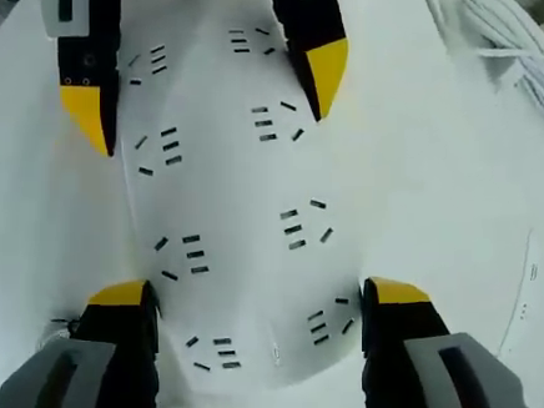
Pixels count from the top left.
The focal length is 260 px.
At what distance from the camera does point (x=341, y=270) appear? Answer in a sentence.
I'd estimate 11 centimeters.

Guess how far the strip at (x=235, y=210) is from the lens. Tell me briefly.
Around 11 centimeters.

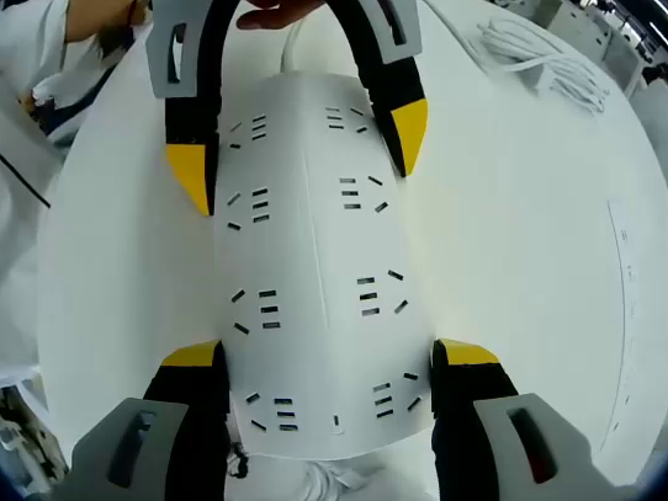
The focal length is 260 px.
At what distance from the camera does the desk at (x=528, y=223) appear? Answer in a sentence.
I'd estimate 14 centimeters.

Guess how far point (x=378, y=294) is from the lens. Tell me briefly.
Around 11 centimeters.

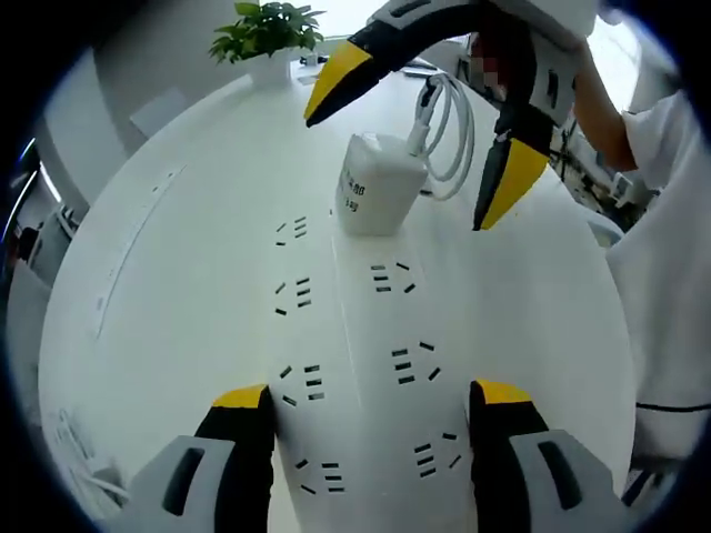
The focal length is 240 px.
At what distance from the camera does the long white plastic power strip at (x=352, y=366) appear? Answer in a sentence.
I'd estimate 10 centimeters.

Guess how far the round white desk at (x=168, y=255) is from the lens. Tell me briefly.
Around 17 centimeters.

